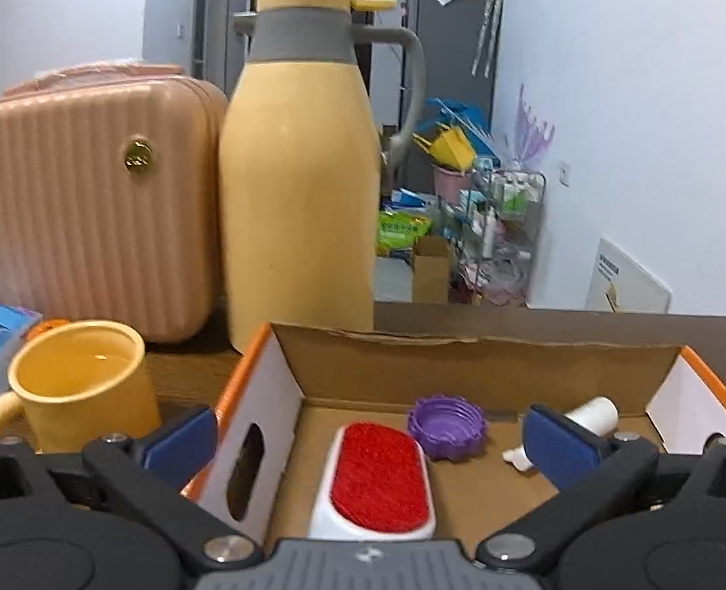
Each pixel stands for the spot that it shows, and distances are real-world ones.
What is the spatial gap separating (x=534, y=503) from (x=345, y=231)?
0.247 meters

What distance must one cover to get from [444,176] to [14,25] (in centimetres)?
278.1

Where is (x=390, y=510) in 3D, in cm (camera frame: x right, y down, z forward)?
(1.2, 9.6, 19.8)

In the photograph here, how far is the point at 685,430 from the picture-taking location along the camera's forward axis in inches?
11.37

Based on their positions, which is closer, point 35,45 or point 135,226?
point 135,226

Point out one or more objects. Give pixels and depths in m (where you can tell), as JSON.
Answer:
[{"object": "yellow mug", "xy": [78, 386]}, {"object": "pink ribbed case", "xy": [72, 203], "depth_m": 0.341}, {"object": "yellow thermos jug", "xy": [303, 164], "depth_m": 0.346}]

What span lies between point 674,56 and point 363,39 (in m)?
1.061

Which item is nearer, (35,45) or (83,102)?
(83,102)

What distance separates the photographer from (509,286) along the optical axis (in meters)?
2.066

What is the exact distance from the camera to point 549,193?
5.990 ft

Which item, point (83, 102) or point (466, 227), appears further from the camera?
point (466, 227)

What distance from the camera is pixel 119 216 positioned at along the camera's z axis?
0.349 m

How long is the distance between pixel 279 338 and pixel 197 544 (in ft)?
0.902

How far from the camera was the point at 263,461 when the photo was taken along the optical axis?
265mm

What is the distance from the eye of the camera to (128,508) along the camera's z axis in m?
0.071

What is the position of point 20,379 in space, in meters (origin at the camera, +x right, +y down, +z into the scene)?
(-0.215, 0.053, 0.242)

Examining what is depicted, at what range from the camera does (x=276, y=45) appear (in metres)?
0.327

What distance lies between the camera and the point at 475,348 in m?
0.329
